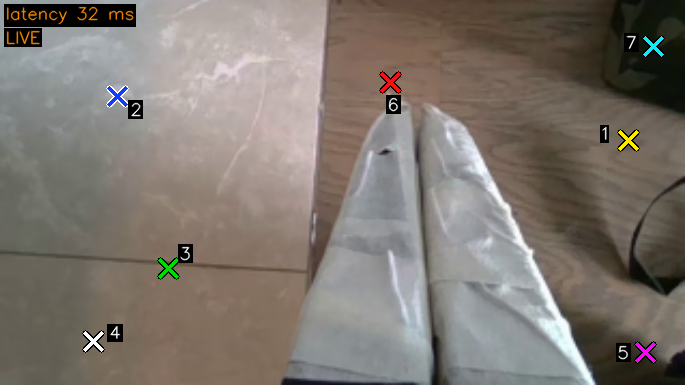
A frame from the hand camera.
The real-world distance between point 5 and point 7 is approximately 315 mm.
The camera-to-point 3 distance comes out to 644 mm.
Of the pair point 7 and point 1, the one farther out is point 1.
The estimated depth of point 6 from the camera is 666 mm.
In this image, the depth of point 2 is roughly 668 mm.
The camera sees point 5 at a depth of 627 mm.
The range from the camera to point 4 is 638 mm.
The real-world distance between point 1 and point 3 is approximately 518 mm.
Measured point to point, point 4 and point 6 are 419 mm apart.
